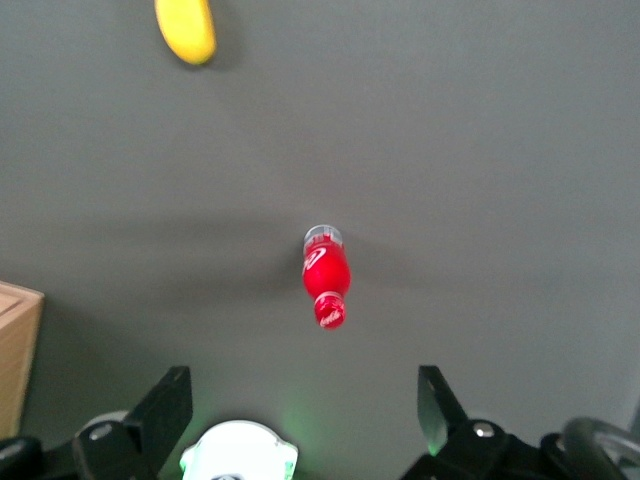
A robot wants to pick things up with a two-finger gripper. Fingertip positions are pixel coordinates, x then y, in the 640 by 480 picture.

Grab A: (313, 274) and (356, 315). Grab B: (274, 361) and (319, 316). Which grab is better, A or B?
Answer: A

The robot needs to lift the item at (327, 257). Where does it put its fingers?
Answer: [[312, 316], [351, 292]]

